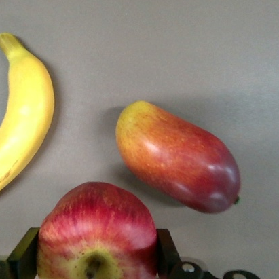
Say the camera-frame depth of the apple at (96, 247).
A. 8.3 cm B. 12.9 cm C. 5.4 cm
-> B. 12.9 cm
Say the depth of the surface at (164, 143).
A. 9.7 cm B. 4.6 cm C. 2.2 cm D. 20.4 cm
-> D. 20.4 cm
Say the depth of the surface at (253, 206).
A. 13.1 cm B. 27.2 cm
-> B. 27.2 cm
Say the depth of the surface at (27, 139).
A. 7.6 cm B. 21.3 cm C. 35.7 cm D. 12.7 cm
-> B. 21.3 cm
